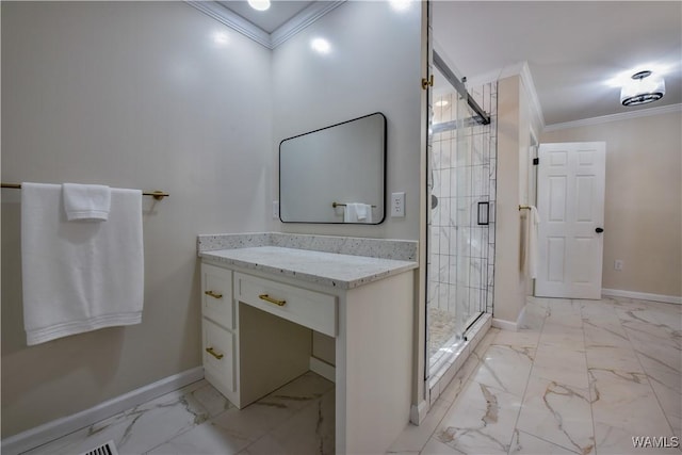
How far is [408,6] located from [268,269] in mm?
1390

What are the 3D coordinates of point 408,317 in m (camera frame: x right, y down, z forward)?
(0.32, 0.42, 1.33)

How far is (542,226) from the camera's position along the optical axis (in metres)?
3.70

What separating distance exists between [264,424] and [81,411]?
2.83ft

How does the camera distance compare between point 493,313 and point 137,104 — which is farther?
point 493,313

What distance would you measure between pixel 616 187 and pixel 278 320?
452 cm

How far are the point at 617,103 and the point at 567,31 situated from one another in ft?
6.35

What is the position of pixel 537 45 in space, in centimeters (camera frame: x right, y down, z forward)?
(152, -141, 218)

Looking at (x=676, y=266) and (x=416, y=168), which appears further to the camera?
(x=676, y=266)

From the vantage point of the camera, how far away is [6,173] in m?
1.14

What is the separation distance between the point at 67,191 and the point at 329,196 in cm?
122

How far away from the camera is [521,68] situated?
7.93ft

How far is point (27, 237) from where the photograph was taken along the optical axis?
44.3 inches

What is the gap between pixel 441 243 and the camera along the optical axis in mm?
2631

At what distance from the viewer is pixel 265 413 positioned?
4.73ft

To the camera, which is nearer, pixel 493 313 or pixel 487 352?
pixel 487 352

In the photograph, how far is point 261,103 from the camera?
6.64 feet

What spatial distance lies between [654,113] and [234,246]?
4.93 metres

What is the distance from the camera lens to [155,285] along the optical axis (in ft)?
5.10

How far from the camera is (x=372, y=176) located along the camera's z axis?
5.00ft

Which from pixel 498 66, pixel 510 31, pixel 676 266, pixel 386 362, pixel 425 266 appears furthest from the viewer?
pixel 676 266

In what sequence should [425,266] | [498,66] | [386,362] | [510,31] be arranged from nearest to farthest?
1. [386,362]
2. [425,266]
3. [510,31]
4. [498,66]

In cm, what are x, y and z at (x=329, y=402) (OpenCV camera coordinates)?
(-6, 97, 155)
